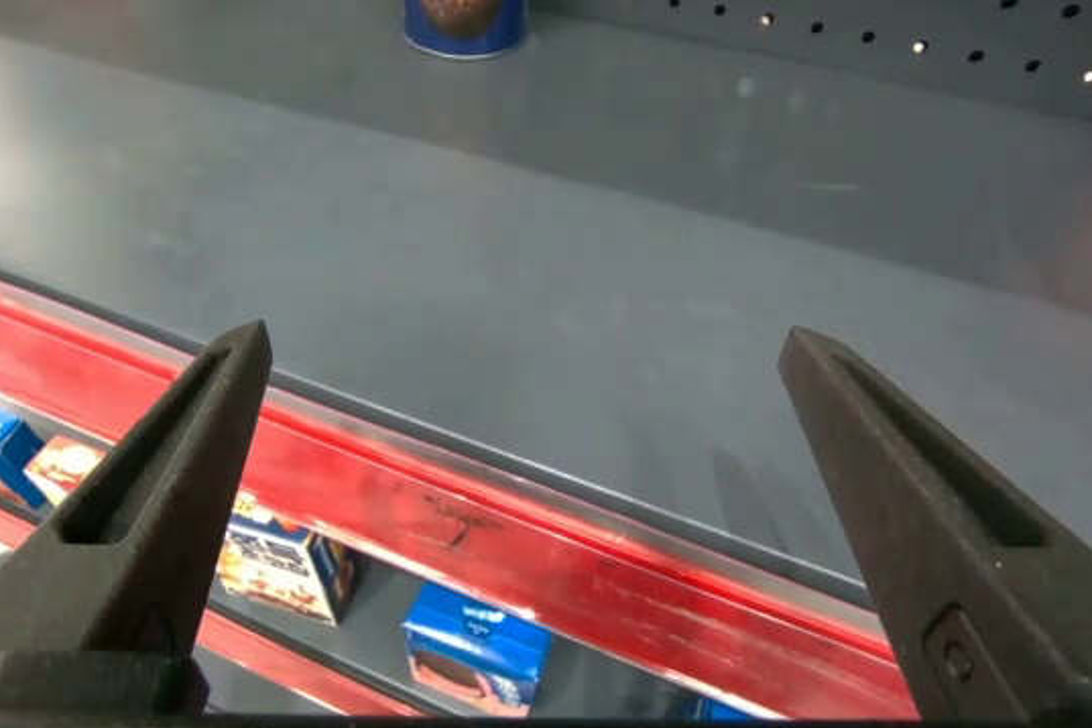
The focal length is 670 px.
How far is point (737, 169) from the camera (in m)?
0.314
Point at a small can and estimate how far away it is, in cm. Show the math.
Location: (474, 33)
Edge pixels: (405, 29), (525, 29)
Apparent size = 525 − 405 = 120 px
Physical size ≈ 6.8 cm
Distance from the camera = focal length × physical size ÷ apparent size = 670 × 6.8 ÷ 120 = 38.0 cm
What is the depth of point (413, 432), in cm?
22.8
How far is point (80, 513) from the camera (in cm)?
7.9
